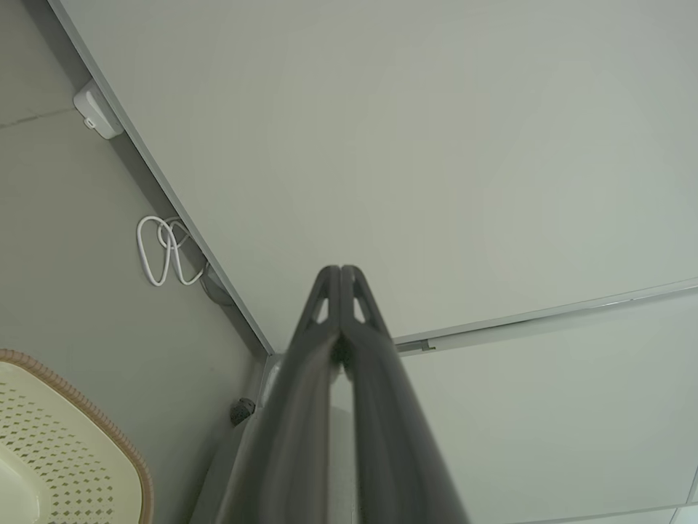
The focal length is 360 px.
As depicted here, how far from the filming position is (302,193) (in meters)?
0.722

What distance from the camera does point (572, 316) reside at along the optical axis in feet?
2.830

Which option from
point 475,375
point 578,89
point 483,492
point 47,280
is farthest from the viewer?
point 483,492

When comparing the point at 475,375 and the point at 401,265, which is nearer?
the point at 401,265

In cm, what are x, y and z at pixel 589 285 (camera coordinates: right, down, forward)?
(55.3, 5.4, 80.9)

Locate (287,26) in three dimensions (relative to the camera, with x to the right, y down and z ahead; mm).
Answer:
(-100, -383, 559)

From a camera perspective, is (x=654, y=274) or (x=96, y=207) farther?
(x=654, y=274)

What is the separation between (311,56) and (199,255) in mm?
551

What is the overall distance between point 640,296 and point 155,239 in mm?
1104

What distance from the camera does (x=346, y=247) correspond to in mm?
788

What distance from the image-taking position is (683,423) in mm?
1036

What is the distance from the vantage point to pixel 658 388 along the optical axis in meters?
0.957

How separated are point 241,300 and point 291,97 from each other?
50.2cm

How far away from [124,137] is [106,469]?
636 mm

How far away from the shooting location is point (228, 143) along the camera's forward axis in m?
0.672

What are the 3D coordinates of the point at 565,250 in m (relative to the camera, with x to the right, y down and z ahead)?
(0.470, -0.025, 0.764)

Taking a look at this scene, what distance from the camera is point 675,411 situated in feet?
3.304

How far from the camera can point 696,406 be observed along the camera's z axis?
98.9 centimetres

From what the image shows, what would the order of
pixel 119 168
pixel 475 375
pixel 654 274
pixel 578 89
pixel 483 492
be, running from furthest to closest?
pixel 483 492 > pixel 475 375 > pixel 654 274 > pixel 119 168 > pixel 578 89

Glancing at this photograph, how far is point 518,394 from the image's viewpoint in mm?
1022

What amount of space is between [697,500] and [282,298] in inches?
69.26

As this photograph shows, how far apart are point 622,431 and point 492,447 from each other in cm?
39.4

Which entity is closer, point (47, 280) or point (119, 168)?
point (47, 280)
